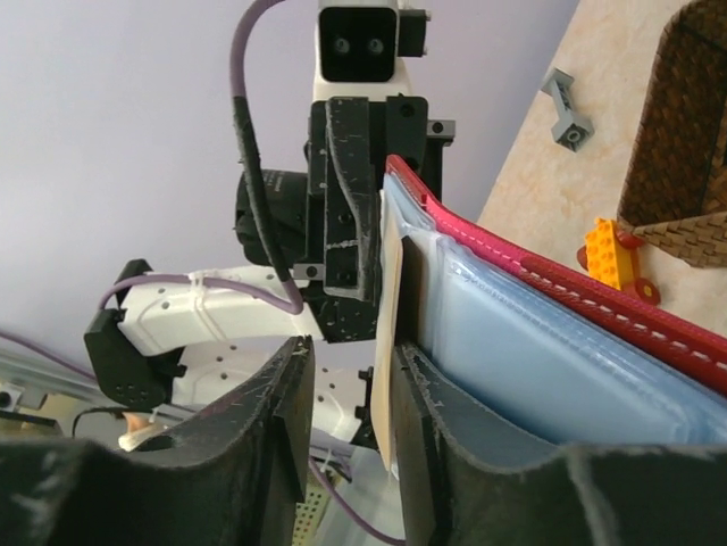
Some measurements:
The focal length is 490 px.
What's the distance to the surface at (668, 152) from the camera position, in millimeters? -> Approximately 386 mm.
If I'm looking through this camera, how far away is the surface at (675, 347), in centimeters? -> Approximately 7.4 cm.
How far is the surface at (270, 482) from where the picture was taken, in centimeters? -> Approximately 7.4 cm.
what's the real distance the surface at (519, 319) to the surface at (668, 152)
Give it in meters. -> Approximately 0.376 m.
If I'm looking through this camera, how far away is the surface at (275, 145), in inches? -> Approximately 29.6 in.
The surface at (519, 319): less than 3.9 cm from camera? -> No.
